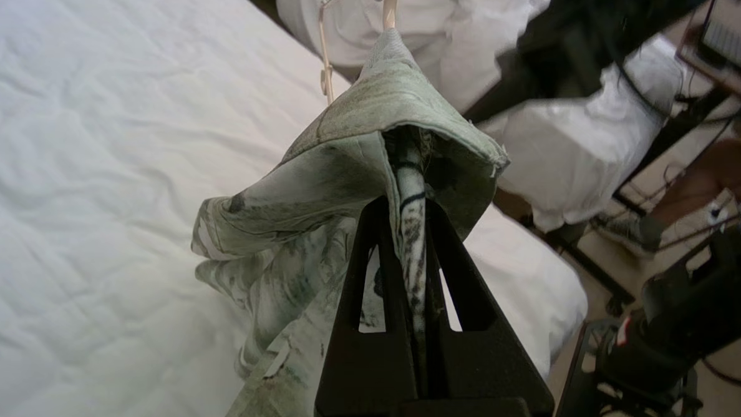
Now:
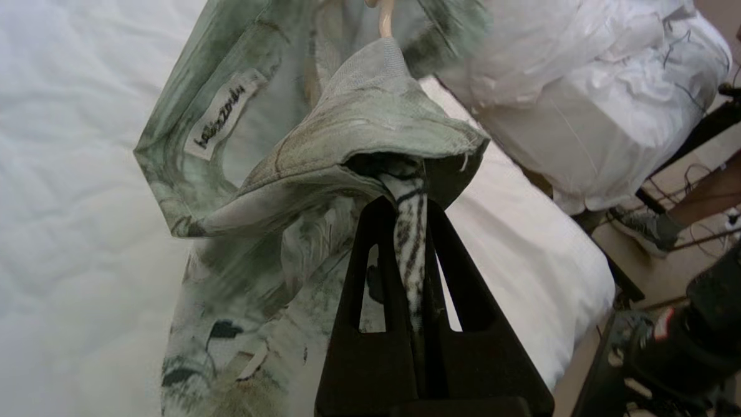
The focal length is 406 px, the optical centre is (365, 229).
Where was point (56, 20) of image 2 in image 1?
[70, 123]
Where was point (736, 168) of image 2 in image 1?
[699, 170]
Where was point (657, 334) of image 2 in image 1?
[619, 340]
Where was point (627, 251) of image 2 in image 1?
[614, 256]
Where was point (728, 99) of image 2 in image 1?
[684, 107]
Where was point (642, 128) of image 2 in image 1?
[603, 146]
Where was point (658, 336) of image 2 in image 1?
[619, 342]
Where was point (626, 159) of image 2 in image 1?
[593, 174]
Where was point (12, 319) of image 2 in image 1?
[57, 388]
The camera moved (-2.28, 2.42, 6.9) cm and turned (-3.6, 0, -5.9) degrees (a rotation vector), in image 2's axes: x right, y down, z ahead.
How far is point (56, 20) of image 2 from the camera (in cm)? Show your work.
In image 1: (70, 123)
Lens distortion: small
Without the rotation = (70, 123) rotated by (3.6, 0, 5.9) degrees = (78, 65)
Shift in y = 65 - 20 = 45 px
Pixels from centre = 65 - 229 = -164 px
Depth = (focal length * move down - pixels from centre * move ahead) / shift = (406 * 2.42 - (-164) * 6.9) / 45 = (982.52 - (-1131.6)) / 45 = 2114.12 / 45 = 47.0 cm
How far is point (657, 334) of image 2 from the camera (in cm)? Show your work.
In image 1: (619, 340)
Lens distortion: small
Without the rotation = (619, 340) rotated by (3.6, 0, 5.9) degrees = (603, 338)
Shift in x = 603 - 657 = -54 px
Pixels from centre = 603 - 365 = 238 px
Depth = (focal length * move right - pixels from centre * move ahead) / shift = (406 * (-2.28) - 238 * 6.9) / (-54) = (-925.68 - 1642.2) / (-54) = -2567.88 / (-54) = 47.6 cm
